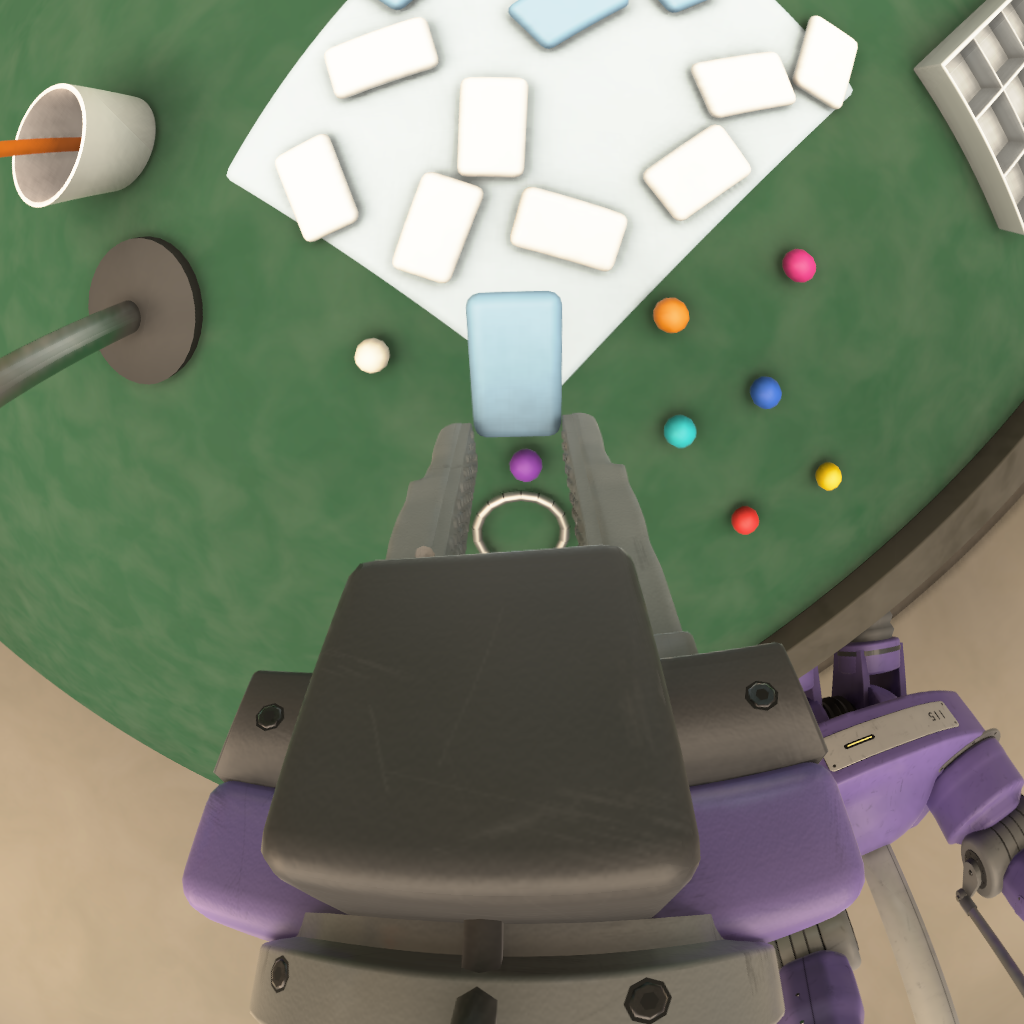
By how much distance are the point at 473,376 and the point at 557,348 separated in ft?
0.09

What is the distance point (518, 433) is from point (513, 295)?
1.83 inches

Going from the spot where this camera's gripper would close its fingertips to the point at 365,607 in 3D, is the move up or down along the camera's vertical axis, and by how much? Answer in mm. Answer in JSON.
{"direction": "down", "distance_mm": 34}

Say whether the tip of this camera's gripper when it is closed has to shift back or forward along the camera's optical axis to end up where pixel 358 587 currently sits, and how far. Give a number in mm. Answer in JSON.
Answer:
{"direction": "back", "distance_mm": 118}

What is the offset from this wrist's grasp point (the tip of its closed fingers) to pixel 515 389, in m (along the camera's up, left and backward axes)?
(0.015, 0.001, 0.013)

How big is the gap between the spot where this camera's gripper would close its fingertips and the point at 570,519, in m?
0.14

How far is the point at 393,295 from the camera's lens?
0.22 meters

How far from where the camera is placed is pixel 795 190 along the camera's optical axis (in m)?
0.18

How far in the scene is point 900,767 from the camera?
41.9 centimetres

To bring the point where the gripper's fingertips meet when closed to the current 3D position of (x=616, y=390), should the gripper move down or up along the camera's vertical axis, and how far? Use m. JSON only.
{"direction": "up", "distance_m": 0.039}

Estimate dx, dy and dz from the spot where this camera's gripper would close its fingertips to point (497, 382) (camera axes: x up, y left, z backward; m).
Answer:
(0.017, 0.007, 0.014)

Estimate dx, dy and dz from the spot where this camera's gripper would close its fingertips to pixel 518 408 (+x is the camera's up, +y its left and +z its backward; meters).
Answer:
(0.009, 0.000, 0.009)

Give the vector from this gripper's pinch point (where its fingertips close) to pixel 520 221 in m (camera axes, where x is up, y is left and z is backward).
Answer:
(0.105, -0.001, -0.025)

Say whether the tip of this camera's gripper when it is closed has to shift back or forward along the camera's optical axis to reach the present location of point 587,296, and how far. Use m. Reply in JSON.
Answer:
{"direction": "forward", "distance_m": 0.052}

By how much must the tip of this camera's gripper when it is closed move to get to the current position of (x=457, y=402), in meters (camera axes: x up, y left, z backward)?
(0.033, 0.031, -0.087)

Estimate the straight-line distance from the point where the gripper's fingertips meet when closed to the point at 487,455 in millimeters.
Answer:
106

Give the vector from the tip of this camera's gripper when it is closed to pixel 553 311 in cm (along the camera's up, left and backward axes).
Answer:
(3.6, -1.0, 2.7)

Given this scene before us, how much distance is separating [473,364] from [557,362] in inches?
1.05

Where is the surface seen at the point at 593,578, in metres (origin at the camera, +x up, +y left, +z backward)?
(-0.006, -0.008, -0.046)

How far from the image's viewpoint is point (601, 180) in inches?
7.33
